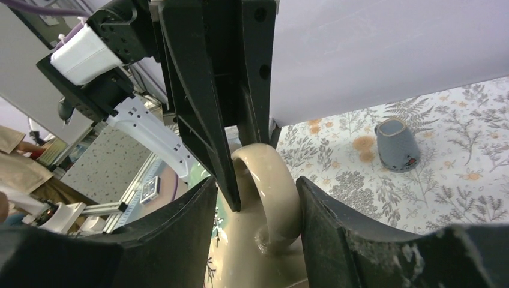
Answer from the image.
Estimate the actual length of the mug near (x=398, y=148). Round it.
Best guess, 4 inches.
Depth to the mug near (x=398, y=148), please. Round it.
Somewhere near 18 inches.
